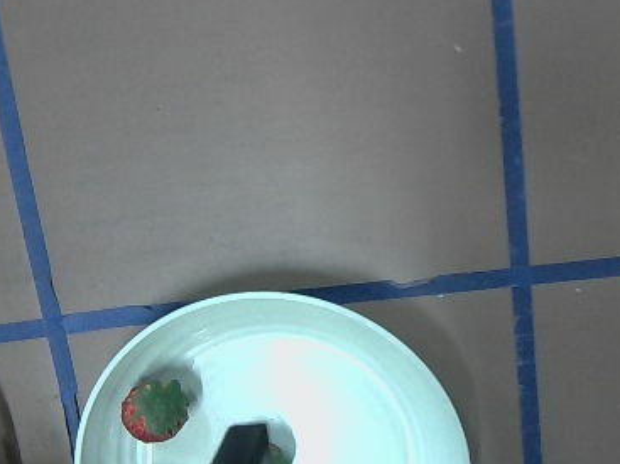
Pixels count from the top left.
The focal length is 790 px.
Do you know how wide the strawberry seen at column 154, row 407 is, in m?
0.030 meters
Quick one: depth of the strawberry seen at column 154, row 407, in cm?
37.5 centimeters
